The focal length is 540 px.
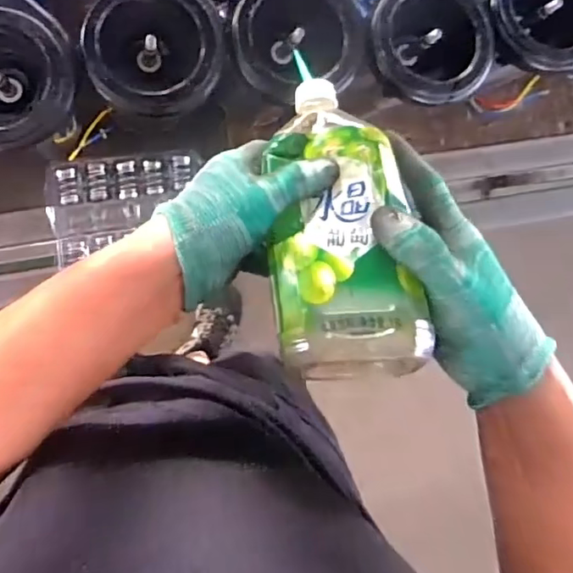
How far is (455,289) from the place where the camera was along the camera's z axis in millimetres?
338

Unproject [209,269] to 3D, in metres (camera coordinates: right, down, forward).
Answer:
(-0.051, -0.015, 0.355)

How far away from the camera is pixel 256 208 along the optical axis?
343 millimetres

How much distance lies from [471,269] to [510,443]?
0.11 m

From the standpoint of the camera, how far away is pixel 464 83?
0.48 metres

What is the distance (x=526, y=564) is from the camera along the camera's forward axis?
390 mm

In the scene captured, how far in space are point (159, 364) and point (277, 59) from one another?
302 millimetres

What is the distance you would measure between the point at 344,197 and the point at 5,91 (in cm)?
30.7

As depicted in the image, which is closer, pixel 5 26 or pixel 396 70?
pixel 5 26

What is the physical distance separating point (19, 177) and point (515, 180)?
116.7cm

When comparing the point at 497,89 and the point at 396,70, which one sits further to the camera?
the point at 497,89

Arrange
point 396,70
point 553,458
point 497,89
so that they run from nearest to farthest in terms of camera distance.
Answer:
point 553,458, point 396,70, point 497,89

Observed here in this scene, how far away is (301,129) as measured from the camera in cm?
38.4

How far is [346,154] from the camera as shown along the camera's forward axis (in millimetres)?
371

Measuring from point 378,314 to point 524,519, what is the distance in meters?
0.16

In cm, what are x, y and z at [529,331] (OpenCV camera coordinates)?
(14.2, 1.9, 35.6)

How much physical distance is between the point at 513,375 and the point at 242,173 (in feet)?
0.66

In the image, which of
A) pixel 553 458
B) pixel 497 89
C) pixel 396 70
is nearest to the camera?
pixel 553 458

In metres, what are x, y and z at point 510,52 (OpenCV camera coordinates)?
(0.210, -0.225, 0.498)

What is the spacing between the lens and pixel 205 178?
35.5 centimetres

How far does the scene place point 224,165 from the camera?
36.2cm

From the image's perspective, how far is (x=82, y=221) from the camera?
0.58 m
